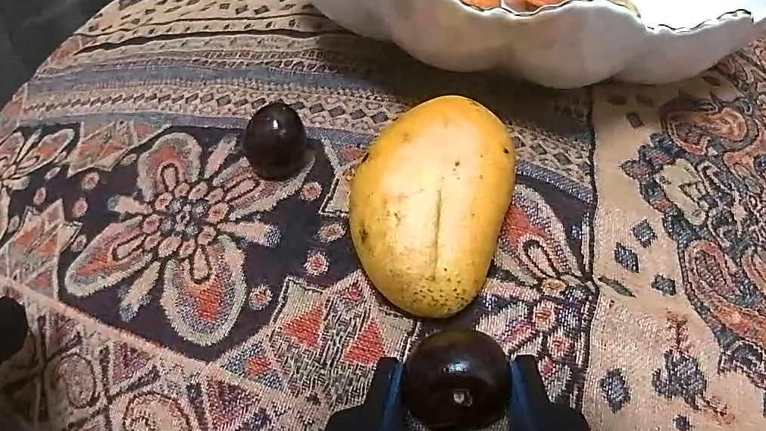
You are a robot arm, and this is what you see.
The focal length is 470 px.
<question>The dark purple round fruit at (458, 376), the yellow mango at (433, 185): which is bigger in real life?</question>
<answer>The yellow mango.</answer>
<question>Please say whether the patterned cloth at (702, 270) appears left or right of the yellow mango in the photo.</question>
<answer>Right.</answer>
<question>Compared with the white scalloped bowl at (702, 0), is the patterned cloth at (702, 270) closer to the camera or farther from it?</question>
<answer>Closer.</answer>
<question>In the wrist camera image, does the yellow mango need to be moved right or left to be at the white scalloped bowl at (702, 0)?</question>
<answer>Right.</answer>
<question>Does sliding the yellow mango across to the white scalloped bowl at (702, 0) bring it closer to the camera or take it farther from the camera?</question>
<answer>Farther.</answer>
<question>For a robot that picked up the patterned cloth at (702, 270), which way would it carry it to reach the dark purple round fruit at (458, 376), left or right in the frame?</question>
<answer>Left.</answer>
